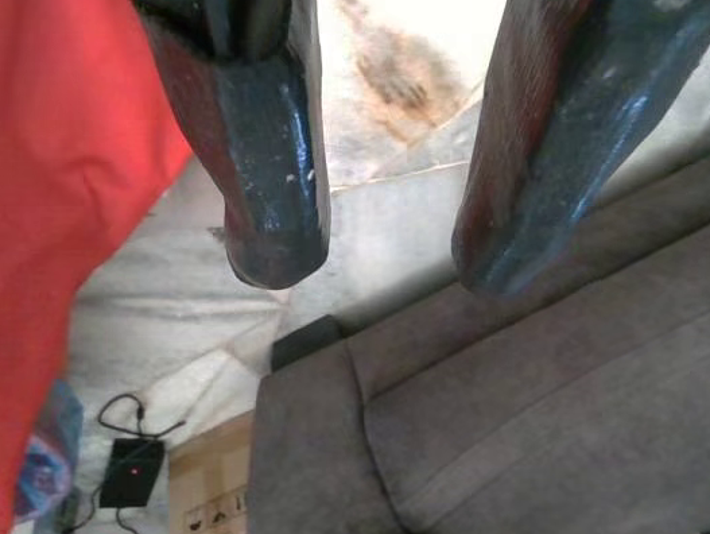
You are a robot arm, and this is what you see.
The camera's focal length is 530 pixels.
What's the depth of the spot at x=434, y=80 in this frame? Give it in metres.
0.714 metres
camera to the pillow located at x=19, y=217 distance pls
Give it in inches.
16.3 inches
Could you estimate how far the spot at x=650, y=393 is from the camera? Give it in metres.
0.611 metres
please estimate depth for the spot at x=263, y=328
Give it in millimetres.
947 millimetres
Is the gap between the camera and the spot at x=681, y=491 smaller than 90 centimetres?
yes
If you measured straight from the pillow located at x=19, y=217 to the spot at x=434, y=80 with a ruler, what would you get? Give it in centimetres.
52.2 centimetres
